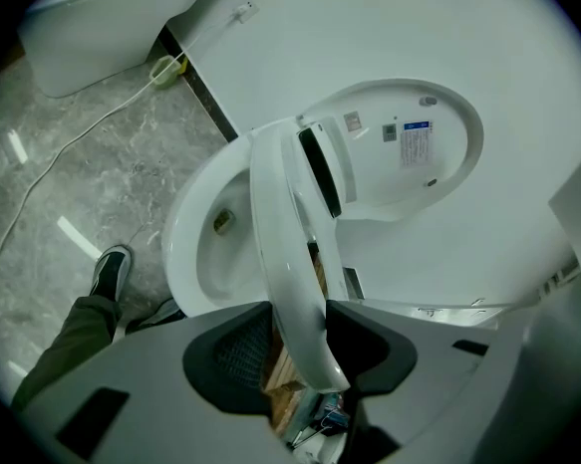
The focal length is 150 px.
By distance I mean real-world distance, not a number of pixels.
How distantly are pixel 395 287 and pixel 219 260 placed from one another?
1510 millimetres

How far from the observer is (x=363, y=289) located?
58.95 inches

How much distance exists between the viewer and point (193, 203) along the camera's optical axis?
248 mm

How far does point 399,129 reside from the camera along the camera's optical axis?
313 mm

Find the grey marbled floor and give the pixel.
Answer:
[62, 174]

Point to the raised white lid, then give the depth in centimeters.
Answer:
[410, 164], 37.3 centimeters

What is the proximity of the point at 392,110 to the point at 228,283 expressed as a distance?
0.665m

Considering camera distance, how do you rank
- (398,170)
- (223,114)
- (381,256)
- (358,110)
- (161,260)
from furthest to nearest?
1. (381,256)
2. (223,114)
3. (161,260)
4. (398,170)
5. (358,110)

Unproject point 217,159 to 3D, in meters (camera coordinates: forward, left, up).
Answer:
(0.272, 0.147, 0.144)

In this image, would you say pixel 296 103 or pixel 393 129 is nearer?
pixel 393 129

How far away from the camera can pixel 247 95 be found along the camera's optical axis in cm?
48.1

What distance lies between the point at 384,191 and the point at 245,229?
519 mm

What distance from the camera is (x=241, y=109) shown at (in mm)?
539

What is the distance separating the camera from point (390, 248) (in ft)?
2.799

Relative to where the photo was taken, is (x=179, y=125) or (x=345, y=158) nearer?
(x=345, y=158)

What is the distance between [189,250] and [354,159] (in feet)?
1.609

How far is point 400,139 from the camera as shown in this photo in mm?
332

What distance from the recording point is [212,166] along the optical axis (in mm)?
265

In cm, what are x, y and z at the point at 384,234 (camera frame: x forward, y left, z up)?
(78.9, -54.3, -1.6)
